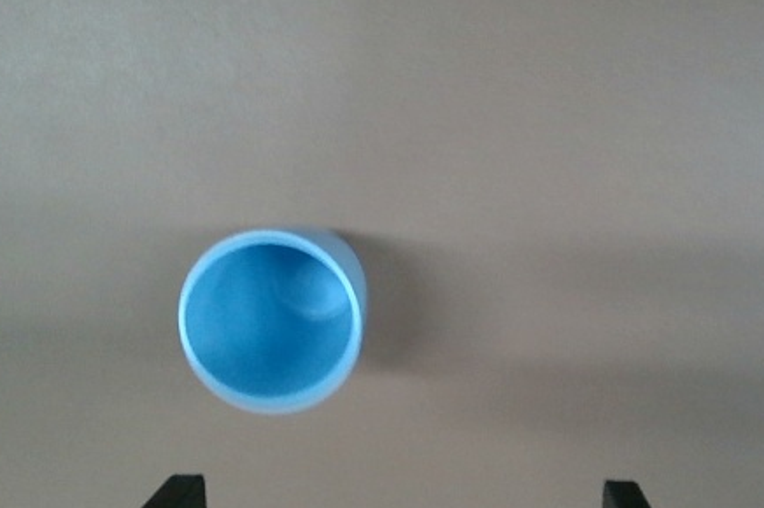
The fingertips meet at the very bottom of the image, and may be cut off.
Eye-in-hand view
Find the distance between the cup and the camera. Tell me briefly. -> Its depth is about 37.4 cm.
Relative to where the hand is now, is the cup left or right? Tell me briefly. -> I'm going with left.
